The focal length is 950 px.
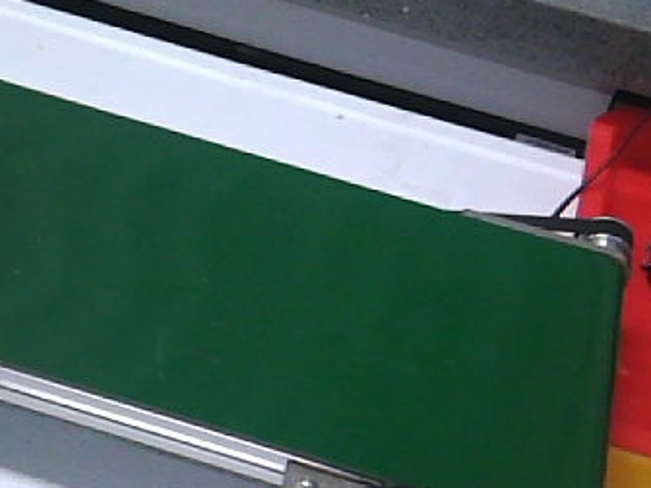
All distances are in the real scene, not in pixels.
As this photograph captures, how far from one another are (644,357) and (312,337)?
19.6 centimetres

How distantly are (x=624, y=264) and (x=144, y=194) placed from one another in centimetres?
21.3

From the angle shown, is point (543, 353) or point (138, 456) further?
point (138, 456)

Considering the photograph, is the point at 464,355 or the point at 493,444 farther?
the point at 464,355

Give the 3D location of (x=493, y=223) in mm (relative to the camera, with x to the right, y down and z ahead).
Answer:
(75, -9, 426)

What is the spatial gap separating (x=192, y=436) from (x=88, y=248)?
96mm

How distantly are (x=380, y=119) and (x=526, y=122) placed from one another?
0.090 m

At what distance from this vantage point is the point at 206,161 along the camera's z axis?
43.3 cm

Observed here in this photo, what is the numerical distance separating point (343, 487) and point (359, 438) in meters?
0.018

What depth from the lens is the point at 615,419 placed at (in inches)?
17.32

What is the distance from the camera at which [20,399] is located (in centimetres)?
34.7

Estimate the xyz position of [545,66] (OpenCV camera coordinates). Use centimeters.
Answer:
(12.6, -10.1, 55.0)

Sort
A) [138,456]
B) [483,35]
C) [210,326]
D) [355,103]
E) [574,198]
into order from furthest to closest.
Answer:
[355,103] → [483,35] → [574,198] → [138,456] → [210,326]

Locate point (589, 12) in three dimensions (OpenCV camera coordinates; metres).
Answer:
(0.143, -0.125, 0.523)

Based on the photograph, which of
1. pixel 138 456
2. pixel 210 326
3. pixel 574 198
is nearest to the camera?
pixel 210 326

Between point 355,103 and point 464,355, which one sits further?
point 355,103

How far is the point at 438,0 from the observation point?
21.34 inches

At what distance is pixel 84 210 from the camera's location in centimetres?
40.2

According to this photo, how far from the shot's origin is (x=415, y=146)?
0.576 meters

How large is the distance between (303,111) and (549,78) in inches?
5.80

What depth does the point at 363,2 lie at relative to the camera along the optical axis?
1.824ft

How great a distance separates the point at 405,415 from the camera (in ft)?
1.134

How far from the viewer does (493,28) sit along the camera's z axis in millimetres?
543
